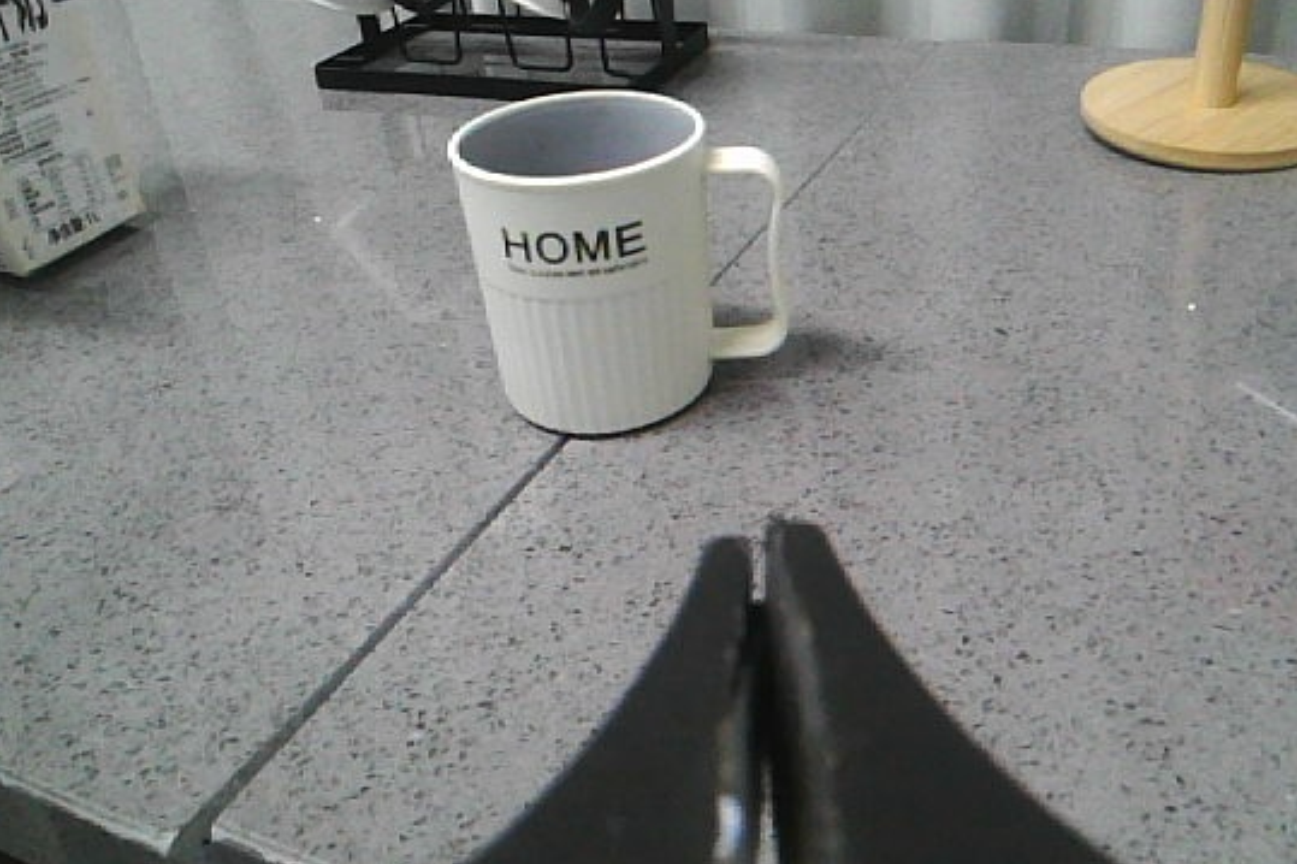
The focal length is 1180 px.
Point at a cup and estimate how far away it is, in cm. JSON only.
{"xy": [593, 261], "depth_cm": 36.5}
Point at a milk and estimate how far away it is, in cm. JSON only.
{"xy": [58, 87], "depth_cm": 51.6}
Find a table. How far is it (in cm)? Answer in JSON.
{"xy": [1146, 424], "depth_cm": 38.9}
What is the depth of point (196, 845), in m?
0.274
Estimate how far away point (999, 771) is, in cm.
7.2
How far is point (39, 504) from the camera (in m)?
0.386
